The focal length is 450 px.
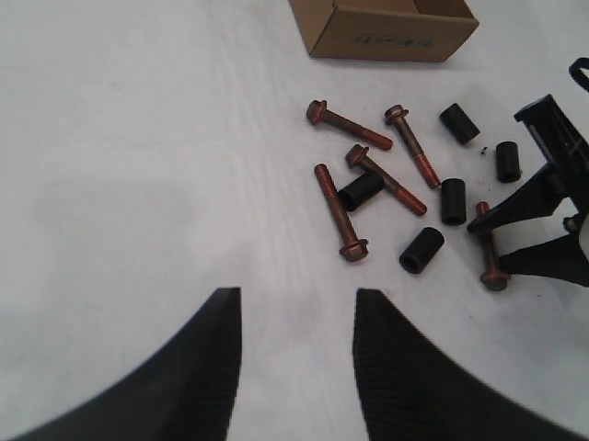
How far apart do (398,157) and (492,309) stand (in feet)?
0.459

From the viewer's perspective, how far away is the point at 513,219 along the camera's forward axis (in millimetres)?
328

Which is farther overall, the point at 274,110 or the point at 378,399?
the point at 274,110

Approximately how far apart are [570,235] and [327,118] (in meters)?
0.183

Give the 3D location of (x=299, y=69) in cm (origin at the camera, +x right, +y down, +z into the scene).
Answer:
(0.4, -11.5, 39.6)

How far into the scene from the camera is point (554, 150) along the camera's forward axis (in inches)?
11.20

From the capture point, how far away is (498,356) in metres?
0.325

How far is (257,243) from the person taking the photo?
0.301 meters

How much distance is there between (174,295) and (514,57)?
481mm

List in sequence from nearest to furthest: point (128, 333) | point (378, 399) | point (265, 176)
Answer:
point (378, 399) < point (128, 333) < point (265, 176)

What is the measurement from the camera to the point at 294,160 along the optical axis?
0.347 meters

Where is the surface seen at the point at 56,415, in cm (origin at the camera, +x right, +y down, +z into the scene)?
(-11.4, 10.3, 22.0)

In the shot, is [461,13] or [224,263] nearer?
[224,263]

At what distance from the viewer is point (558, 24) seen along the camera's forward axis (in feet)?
2.040

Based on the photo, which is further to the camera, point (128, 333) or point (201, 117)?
point (201, 117)

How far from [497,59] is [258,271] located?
0.402 m

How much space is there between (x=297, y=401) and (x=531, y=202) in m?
0.204

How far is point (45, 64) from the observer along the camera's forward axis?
0.310 metres

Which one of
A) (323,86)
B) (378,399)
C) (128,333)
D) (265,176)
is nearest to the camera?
(378,399)

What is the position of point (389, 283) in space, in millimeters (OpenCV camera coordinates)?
(67, 59, 323)

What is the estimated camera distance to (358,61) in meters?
0.428

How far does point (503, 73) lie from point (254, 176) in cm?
34.7

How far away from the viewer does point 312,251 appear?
0.314 m
